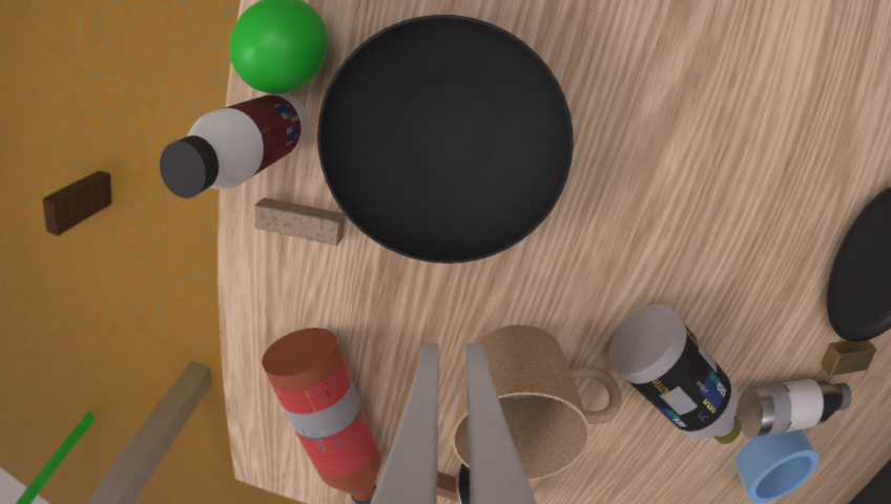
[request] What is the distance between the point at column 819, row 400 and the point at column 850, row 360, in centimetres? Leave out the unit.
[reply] 5.8
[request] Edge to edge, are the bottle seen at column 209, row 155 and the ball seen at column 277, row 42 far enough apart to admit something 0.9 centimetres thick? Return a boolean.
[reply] false
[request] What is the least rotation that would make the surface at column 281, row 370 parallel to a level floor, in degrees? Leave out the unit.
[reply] 89
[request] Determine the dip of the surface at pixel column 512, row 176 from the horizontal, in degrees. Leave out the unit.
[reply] 31
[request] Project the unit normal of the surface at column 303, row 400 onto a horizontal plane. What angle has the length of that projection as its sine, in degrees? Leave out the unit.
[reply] 10
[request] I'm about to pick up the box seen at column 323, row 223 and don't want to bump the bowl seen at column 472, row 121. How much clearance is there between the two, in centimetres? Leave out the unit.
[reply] 2.9
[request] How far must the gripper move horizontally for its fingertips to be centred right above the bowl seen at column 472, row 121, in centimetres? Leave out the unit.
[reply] 2.6
